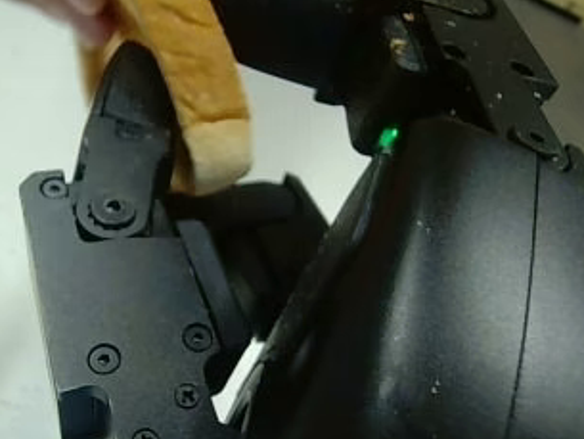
camera-to-point at 366,296 distance	6 centimetres
depth reading for the point at 510,179	8 centimetres
estimated depth of the point at 140,436	7 centimetres
